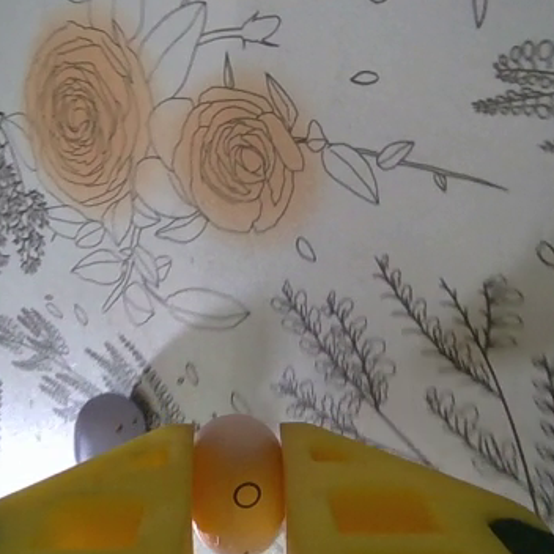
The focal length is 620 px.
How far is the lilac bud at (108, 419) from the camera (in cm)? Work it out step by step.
Real size ≈ 1.5 cm
Edge pixels: (74, 437), (138, 405)
Apparent size = √((138 - 74)² + (437 - 405)²) = 72 px
Distance from the camera = focal length × real size / apparent size = 620 × 1.5 / 72 = 12.9 cm
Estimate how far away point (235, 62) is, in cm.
10.6
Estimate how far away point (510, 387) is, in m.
0.088
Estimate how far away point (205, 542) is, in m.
0.091
